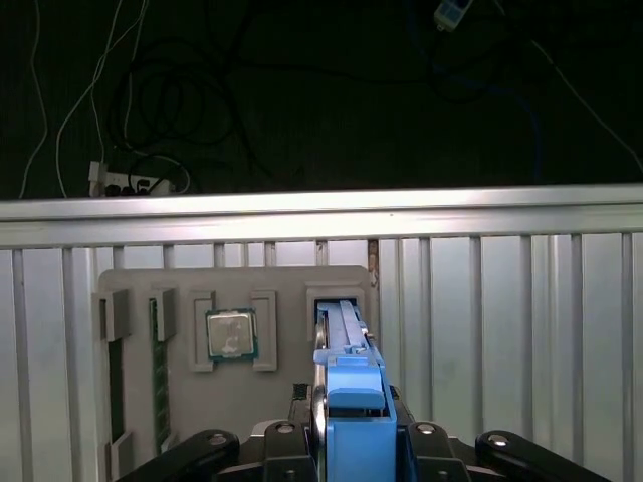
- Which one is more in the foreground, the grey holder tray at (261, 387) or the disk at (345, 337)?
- The disk.
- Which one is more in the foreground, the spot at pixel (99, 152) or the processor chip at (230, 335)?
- The processor chip at (230, 335).
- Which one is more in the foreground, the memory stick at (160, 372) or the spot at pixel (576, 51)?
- The memory stick at (160, 372).
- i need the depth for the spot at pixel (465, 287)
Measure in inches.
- About 12.2 in.
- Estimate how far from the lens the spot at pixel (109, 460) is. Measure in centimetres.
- About 28.5 cm.
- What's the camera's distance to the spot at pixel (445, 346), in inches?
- About 12.2 in.
